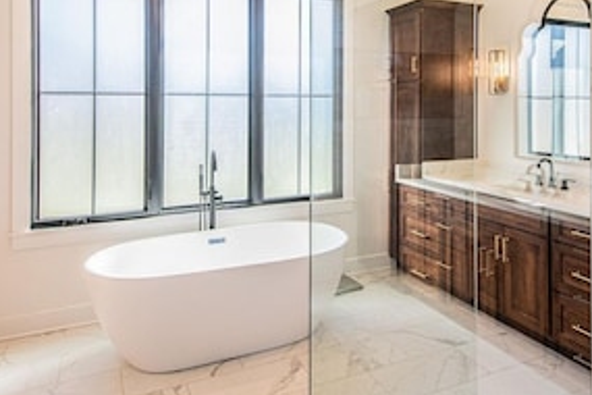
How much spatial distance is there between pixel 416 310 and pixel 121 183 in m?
2.21

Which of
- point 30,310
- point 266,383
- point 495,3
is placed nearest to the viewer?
point 495,3

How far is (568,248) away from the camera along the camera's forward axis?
239cm

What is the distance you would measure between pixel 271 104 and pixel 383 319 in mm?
1972

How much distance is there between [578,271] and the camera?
2353 mm

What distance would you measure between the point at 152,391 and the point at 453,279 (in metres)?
1.60

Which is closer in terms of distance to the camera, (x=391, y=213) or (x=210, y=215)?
(x=391, y=213)

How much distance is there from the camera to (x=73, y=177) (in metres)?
3.33

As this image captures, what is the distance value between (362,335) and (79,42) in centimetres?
260

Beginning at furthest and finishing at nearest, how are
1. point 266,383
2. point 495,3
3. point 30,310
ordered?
point 30,310
point 266,383
point 495,3

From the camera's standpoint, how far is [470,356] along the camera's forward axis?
2.26 meters

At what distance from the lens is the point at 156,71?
3.34 m

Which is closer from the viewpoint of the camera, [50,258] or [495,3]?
[495,3]

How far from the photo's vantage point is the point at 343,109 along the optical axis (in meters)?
2.36

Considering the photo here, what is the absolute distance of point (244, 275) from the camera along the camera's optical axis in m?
2.72

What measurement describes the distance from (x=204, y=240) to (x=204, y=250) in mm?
69

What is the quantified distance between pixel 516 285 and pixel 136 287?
204 centimetres

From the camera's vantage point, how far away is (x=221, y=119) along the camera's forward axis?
11.8ft

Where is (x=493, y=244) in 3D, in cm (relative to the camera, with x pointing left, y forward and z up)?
(-110, 263, -23)

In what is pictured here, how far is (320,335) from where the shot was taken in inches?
89.5

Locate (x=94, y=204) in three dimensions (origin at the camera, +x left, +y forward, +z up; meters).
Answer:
(1.38, 3.41, 0.00)

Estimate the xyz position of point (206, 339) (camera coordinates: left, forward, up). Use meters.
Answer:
(0.47, 2.79, -0.72)

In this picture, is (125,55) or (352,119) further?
(125,55)
